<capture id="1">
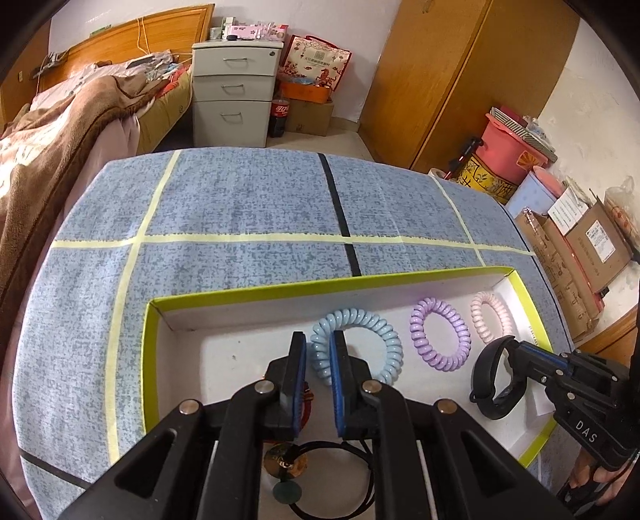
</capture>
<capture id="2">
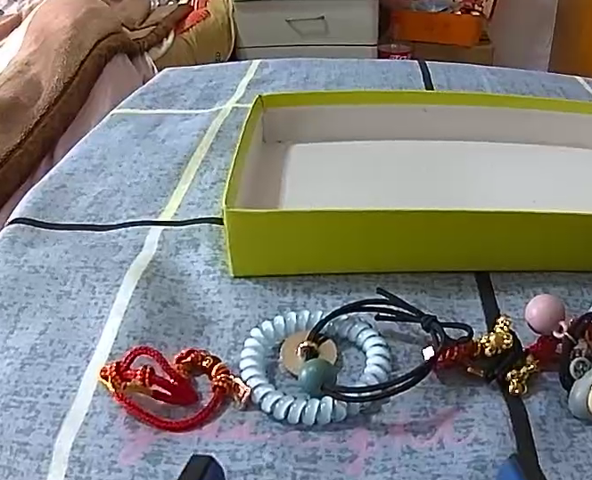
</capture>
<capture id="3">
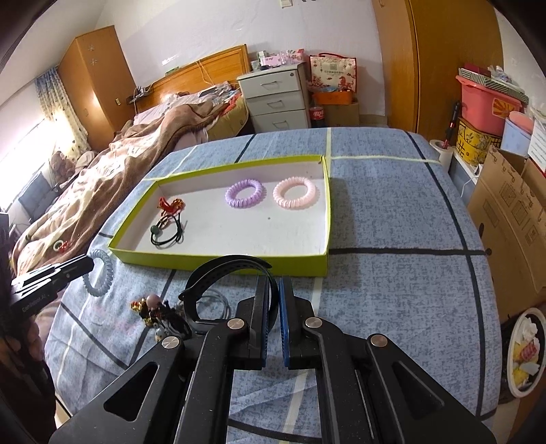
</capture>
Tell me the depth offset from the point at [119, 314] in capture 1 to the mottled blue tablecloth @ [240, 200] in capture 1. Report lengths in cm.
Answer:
7.2 cm
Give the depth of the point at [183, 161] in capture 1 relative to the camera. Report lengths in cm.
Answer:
19.7 cm
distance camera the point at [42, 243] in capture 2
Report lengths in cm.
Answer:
27.1 cm
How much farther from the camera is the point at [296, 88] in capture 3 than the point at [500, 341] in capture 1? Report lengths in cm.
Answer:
93.6 cm
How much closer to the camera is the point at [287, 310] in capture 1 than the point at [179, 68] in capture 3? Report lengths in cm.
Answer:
127.3 cm
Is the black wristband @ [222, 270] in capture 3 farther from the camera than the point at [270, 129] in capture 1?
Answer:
No
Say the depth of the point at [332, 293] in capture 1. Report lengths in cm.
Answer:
12.7 cm
